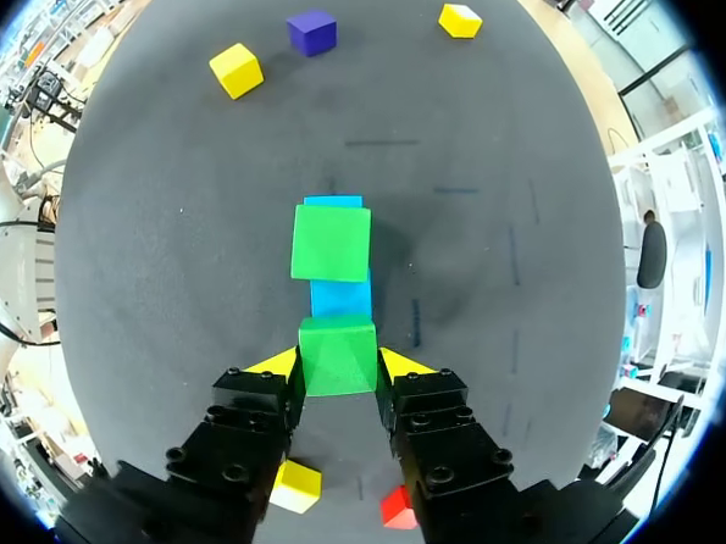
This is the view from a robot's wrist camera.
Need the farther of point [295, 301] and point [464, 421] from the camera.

point [295, 301]

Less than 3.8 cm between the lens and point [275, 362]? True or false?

False

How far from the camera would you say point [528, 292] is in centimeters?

17.2

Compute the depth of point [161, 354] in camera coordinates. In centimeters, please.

14.5

